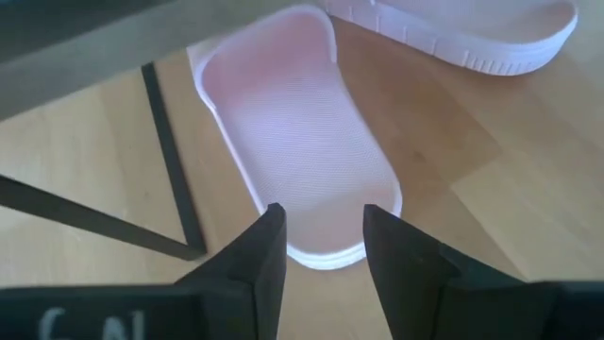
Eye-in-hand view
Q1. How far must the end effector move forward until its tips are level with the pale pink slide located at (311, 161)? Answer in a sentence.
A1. Depth-wise, along the approach, the pale pink slide located at (311, 161) lies in front of the fingers by 8.7 cm.

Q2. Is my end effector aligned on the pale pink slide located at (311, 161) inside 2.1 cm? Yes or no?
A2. yes

